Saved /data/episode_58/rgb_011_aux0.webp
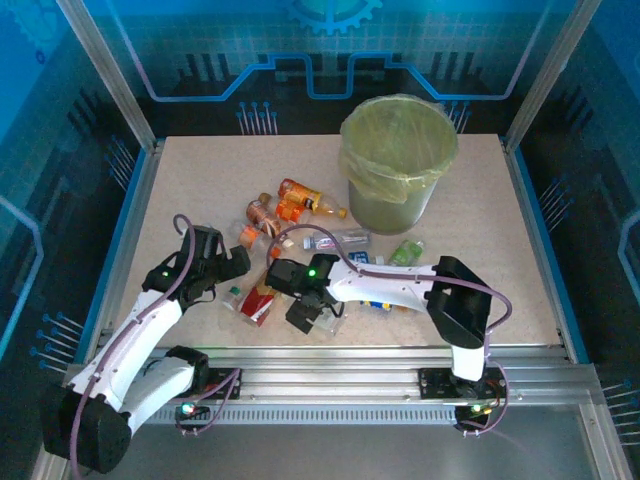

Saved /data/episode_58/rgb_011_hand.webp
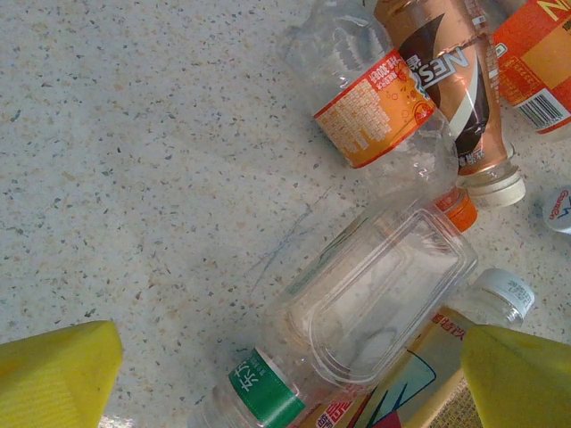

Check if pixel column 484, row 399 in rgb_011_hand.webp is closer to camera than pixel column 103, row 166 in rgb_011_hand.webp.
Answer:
yes
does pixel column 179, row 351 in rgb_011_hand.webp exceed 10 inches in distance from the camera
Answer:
no
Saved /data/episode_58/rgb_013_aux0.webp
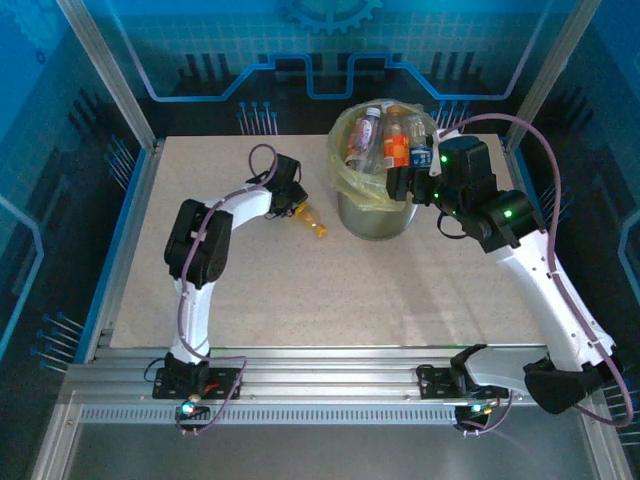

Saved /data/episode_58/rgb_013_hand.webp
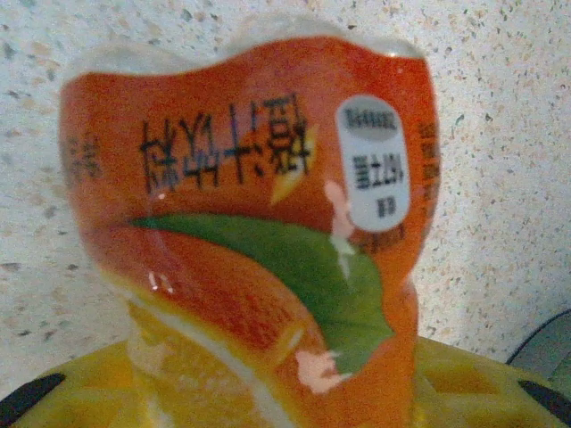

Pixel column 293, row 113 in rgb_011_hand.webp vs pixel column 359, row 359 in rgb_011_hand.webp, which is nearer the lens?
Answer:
pixel column 359, row 359 in rgb_011_hand.webp
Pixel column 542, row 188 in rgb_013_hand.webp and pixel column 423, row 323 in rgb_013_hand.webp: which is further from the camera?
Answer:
pixel column 542, row 188 in rgb_013_hand.webp
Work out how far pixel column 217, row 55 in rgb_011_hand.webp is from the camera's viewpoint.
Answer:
8.8 inches
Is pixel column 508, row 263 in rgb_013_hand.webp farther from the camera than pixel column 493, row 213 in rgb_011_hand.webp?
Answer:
no
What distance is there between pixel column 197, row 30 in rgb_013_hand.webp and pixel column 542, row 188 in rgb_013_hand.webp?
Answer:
7.1 inches
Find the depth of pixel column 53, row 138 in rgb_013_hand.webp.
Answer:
3.4 inches
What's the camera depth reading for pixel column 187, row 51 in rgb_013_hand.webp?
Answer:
3.8 inches
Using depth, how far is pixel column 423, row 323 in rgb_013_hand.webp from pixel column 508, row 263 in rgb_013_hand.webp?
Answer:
2.4 inches
